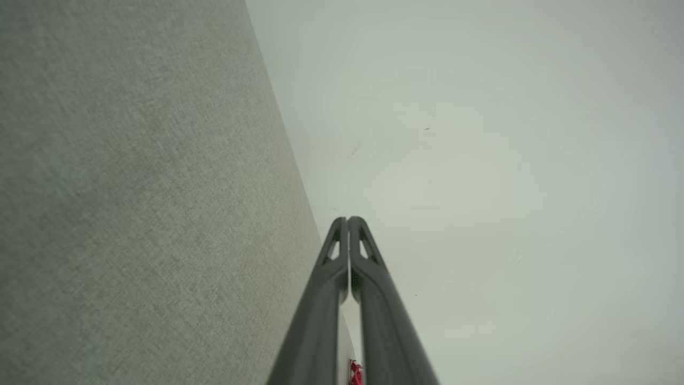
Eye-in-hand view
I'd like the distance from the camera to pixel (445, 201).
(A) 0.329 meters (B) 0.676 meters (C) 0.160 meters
B
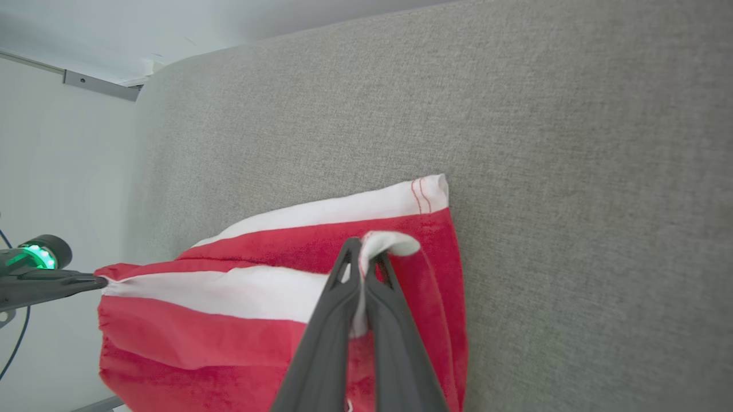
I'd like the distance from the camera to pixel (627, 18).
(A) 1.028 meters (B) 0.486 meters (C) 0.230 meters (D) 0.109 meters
D
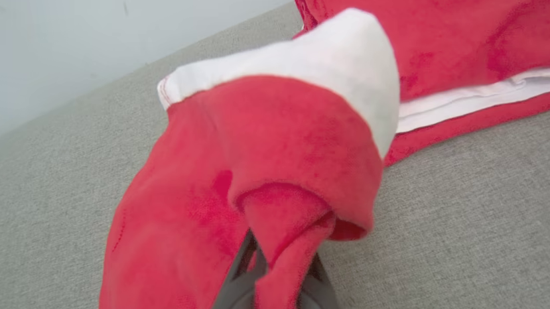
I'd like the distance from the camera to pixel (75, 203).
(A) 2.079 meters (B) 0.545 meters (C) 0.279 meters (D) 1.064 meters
C
